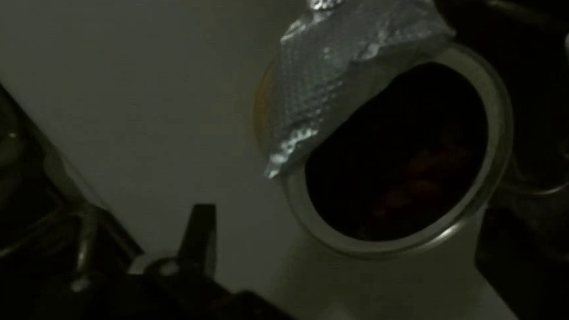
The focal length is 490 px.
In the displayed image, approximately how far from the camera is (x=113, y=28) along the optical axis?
7.70 inches

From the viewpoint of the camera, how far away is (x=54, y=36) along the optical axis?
0.19 meters

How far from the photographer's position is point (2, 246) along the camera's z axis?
21.9 cm

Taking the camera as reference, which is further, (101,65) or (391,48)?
(101,65)

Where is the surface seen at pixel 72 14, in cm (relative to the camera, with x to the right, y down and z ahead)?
(-8.3, -5.7, 19.0)

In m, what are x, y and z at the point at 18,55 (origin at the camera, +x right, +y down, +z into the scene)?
(-0.106, -0.042, 0.190)

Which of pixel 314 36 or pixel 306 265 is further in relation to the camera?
pixel 306 265

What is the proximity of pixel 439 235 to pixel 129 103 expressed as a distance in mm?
142

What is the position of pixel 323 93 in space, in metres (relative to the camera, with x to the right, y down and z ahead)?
(0.013, -0.022, 0.163)

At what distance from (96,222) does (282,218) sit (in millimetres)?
92

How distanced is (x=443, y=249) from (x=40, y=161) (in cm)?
22.3

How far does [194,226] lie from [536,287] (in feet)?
0.31

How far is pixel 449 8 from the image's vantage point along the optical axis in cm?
21.5

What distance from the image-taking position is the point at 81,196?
22.6 cm

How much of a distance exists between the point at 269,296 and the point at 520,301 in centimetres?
15.6

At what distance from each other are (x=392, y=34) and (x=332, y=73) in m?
0.02

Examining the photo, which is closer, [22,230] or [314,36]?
[314,36]

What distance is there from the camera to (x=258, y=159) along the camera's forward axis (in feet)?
0.77

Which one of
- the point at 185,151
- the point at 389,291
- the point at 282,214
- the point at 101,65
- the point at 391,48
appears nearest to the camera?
the point at 391,48

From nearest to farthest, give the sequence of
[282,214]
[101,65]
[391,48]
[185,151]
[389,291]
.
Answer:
[391,48] < [101,65] < [185,151] < [282,214] < [389,291]

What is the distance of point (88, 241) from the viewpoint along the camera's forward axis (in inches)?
8.08

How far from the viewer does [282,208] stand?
0.25 meters

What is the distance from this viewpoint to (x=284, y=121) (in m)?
0.17
